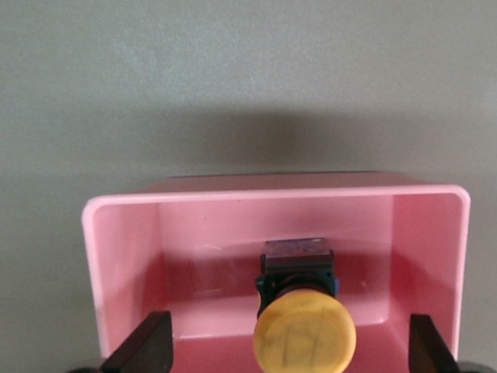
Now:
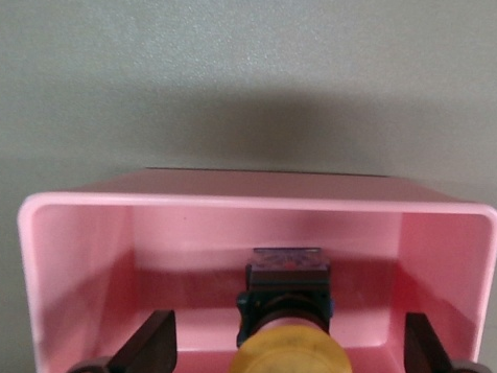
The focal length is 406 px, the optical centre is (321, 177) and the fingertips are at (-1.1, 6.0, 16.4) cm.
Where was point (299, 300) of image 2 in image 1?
[308, 277]
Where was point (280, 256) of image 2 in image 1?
[289, 246]
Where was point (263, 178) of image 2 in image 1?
[270, 177]
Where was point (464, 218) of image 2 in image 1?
[437, 198]
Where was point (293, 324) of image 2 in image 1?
[304, 292]
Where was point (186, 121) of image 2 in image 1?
[201, 135]
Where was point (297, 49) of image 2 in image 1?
[292, 68]
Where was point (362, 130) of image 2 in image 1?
[353, 132]
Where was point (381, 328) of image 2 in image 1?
[382, 307]
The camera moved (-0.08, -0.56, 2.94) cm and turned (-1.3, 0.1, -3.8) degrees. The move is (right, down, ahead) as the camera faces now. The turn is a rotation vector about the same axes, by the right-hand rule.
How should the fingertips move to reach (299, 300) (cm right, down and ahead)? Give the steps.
Match in image 1: (308, 277)
Lens distortion: small
Without the rotation = (308, 277) rotated by (1.3, -0.1, 3.8) degrees = (301, 266)
Shift in y = 266 − 300 = -34 px
Pixels from centre = 266 − 177 = 89 px
Depth = (focal length × move down − pixels from centre × move ahead) ÷ shift = (406 × (-0.56) − 89 × 2.94) ÷ (-34) = (-227.36 − 261.66) ÷ (-34) = -489.02 ÷ (-34) = 14.4 cm
Right of the camera = (x − centre x) × depth ÷ focal length = (299 − 321) × 14.4 ÷ 406 = -0.8 cm
Down from the camera = (y − centre y) × depth ÷ focal length = (300 − 177) × 14.4 ÷ 406 = 4.4 cm
Offset = (right, down, depth) − fingertips = (-0.8, 4.4, 14.4) − (-1.1, 6.0, 16.4) = (0.3, -1.6, -2.0) cm
If I closed now, would that point be between the fingertips? maybe
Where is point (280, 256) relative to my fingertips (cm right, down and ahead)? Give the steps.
Match in image 1: (289, 246)
Lens distortion: small
Without the rotation = (289, 246) rotated by (1.3, -0.1, 3.8) degrees = (284, 234)
Shift in y = 234 − 256 = -22 px
Pixels from centre = 234 − 177 = 57 px
Depth = (focal length × move down − pixels from centre × move ahead) ÷ shift = (406 × (-0.56) − 57 × 2.94) ÷ (-22) = (-227.36 − 167.58) ÷ (-22) = -394.94 ÷ (-22) = 18.0 cm
Right of the camera = (x − centre x) × depth ÷ focal length = (280 − 321) × 18.0 ÷ 406 = -1.8 cm
Down from the camera = (y − centre y) × depth ÷ focal length = (256 − 177) × 18.0 ÷ 406 = 3.5 cm
Offset = (right, down, depth) − fingertips = (-1.8, 3.5, 18.0) − (-1.1, 6.0, 16.4) = (-0.7, -2.5, 1.6) cm
If I closed now, would that point be between the fingertips? no
